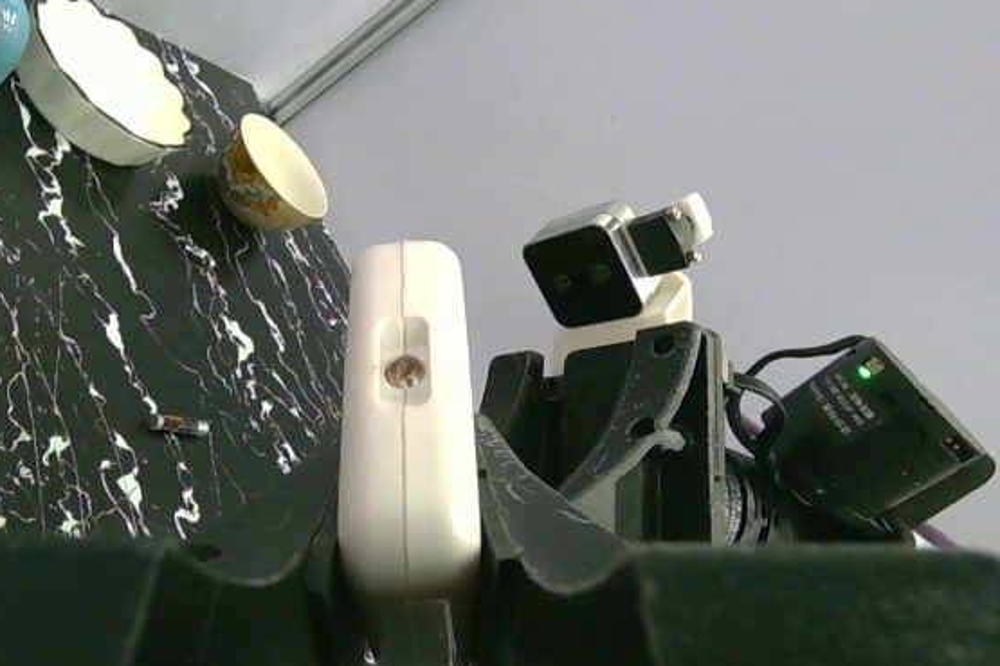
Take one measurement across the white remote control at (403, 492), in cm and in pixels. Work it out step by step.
True size ≈ 1.7 cm
Endpoints: (339, 492), (476, 492)
Size in the image = 476 − 339 = 137 px
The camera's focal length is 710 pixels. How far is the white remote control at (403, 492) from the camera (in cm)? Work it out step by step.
Distance = focal length × true size ÷ size in the image = 710 × 1.7 ÷ 137 = 8.8 cm
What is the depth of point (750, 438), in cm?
27.9
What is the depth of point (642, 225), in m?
0.266
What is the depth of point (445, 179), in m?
0.849
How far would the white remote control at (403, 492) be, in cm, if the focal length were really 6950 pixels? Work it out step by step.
Distance = focal length × true size ÷ size in the image = 6950 × 1.7 ÷ 137 = 86.2 cm
